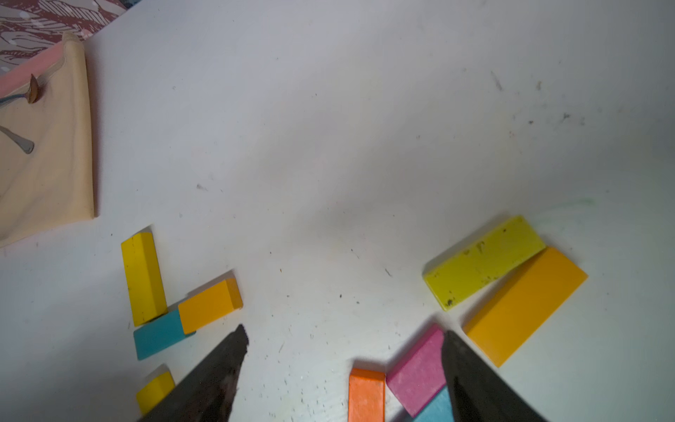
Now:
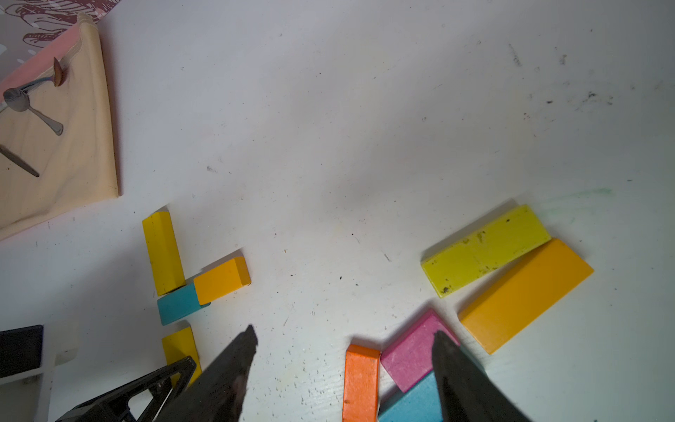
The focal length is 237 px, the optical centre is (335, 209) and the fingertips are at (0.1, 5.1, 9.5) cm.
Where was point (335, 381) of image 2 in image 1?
[337, 411]
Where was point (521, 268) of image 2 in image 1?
[521, 277]
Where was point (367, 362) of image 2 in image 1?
[372, 385]
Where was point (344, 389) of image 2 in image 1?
[348, 419]
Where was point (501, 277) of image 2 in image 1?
[502, 287]
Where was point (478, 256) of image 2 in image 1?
[479, 267]
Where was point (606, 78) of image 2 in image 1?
[577, 101]
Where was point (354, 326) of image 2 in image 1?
[356, 348]
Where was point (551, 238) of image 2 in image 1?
[545, 246]
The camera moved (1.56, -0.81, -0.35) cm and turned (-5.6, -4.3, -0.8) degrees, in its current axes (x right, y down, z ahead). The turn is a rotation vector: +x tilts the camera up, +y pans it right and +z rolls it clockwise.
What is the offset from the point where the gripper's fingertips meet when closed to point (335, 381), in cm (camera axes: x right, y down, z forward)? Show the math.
In image 1: (337, 411)
Lens distortion: small
Without the rotation = (337, 411) rotated by (5.6, 4.3, 0.8) degrees = (352, 375)
Disparity in x = 352 − 335 = 17 px
Pixels from centre = 352 − 335 = 17 px
Depth = (focal length × move right − pixels from centre × move ahead) ÷ disparity = (237 × 1.56 − 17 × (-0.35)) ÷ 17 = (369.72 − (-5.95)) ÷ 17 = 375.67 ÷ 17 = 22.1 cm
Right of the camera ≈ 0.0 cm
Down from the camera ≈ 15.0 cm
Offset = (right, down, depth) − fingertips = (0.0, 15.0, 22.1) − (0.1, 5.1, 9.5) = (-0.1, 9.9, 12.6) cm
Would closing now pinch that exact spot? no
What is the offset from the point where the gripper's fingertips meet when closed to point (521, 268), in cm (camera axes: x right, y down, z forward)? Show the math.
In image 1: (521, 277)
Lens distortion: small
Without the rotation = (521, 277) rotated by (5.6, 4.3, 0.8) degrees = (546, 259)
Disparity in x = 546 − 521 = 25 px
Pixels from centre = 546 − 335 = 211 px
Depth = (focal length × move right − pixels from centre × move ahead) ÷ disparity = (237 × 1.56 − 211 × (-0.35)) ÷ 25 = (369.72 − (-73.85)) ÷ 25 = 443.57 ÷ 25 = 17.7 cm
Right of the camera ≈ 13.9 cm
Down from the camera ≈ 4.2 cm
Offset = (right, down, depth) − fingertips = (13.9, 4.2, 17.7) − (0.1, 5.1, 9.5) = (13.8, -0.9, 8.2) cm
Would closing now pinch that exact spot? no
